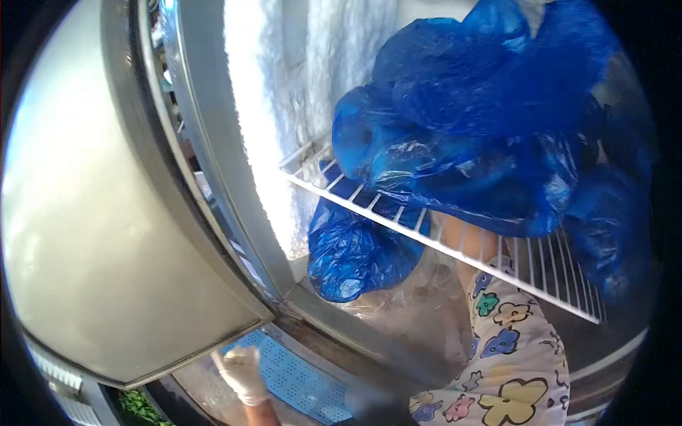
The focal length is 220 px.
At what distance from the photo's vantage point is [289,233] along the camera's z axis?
0.354m

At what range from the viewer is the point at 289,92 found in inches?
9.28

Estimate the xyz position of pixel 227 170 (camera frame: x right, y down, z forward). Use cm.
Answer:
(-12.0, -5.0, 22.4)

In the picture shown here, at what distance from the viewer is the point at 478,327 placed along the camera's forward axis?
19.4 cm

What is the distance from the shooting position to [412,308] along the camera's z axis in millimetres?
400

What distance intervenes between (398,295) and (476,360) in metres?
0.219

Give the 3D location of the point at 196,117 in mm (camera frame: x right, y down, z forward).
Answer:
(-128, -91, 160)

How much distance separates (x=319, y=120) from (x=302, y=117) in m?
0.041

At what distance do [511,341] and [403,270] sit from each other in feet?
0.853

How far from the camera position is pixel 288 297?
46.6 centimetres

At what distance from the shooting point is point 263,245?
327mm

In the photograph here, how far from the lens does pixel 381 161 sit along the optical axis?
0.596 feet

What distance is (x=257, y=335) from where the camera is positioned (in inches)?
44.31

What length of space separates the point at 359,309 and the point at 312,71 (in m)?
0.419

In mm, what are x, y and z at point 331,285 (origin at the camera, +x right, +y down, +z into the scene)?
(-4, 126, 375)

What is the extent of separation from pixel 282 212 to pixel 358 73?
27.8cm

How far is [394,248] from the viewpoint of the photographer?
0.379m
